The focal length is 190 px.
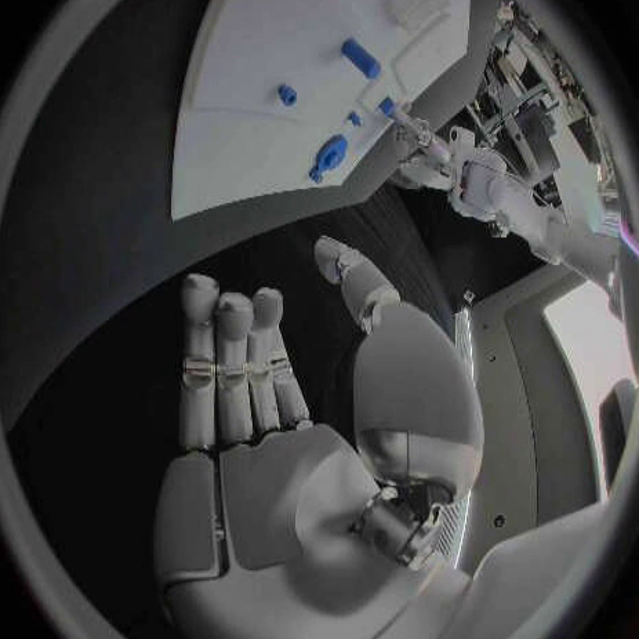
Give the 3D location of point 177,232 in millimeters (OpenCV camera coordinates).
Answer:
(-181, -90, 185)

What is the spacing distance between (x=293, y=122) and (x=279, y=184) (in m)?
0.10

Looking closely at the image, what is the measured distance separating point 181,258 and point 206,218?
6.7cm

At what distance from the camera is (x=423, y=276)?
7.461ft

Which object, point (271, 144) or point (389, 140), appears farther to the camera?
point (389, 140)

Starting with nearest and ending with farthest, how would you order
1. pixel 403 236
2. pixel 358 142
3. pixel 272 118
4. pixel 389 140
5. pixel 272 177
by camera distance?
pixel 272 118 < pixel 272 177 < pixel 358 142 < pixel 389 140 < pixel 403 236

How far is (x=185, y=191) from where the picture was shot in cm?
14.3

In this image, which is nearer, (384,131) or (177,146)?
(177,146)

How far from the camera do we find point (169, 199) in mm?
140

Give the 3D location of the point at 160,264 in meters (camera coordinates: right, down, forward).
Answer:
(-0.221, -0.062, 0.197)

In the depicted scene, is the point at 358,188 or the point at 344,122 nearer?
the point at 344,122

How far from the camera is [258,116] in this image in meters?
0.13

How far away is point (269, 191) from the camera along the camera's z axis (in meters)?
0.27

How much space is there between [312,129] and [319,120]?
13mm

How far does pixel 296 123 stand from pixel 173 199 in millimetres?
155

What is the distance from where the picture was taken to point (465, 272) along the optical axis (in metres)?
2.45

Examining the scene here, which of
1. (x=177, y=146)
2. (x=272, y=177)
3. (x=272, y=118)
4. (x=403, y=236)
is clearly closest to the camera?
(x=177, y=146)

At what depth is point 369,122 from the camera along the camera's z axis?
0.25 meters

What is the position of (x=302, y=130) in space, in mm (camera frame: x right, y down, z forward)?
(-20, -196, 192)

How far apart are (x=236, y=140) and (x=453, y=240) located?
3.17 m

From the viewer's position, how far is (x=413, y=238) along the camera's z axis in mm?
2199

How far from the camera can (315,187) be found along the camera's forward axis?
359 millimetres

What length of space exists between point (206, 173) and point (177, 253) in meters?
0.12
